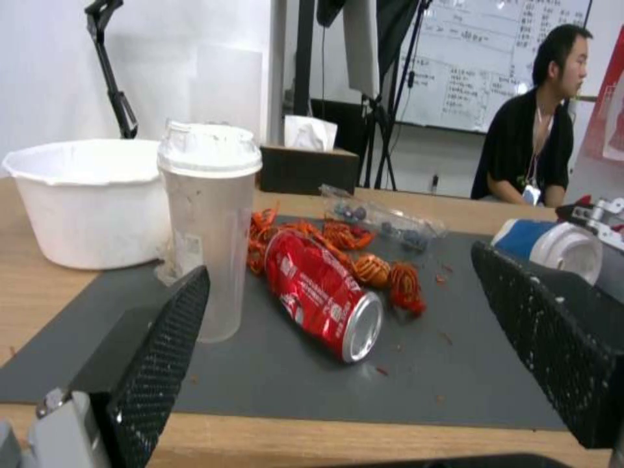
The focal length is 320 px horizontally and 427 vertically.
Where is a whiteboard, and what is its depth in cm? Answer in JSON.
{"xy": [471, 64], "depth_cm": 249.6}
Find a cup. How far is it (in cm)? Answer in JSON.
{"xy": [208, 163], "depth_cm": 23.9}
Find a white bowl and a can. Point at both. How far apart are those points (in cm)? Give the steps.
White bowl: at (94, 195), depth ~ 34.5 cm
Can: at (319, 293), depth ~ 30.7 cm
Offset in the image plane ~ 25.8 cm
Depth offset = 34.5 - 30.7 = 3.8 cm
Straight-line distance = sqrt(offset in the image plane**2 + depth offset**2) = sqrt(25.8**2 + 3.8**2) = 26.1 cm
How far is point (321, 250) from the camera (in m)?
0.330
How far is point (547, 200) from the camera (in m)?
1.797
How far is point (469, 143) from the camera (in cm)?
287.6
